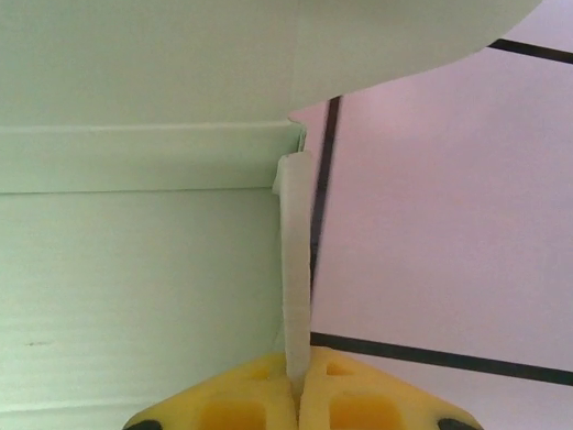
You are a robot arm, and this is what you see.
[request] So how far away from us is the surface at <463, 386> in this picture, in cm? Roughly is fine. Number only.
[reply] 12
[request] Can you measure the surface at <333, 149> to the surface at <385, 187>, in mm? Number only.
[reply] 19
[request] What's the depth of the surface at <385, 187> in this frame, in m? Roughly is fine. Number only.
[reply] 0.13
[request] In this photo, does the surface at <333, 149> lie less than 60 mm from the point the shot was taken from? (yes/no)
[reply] no
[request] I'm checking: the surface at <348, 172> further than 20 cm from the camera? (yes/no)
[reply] no
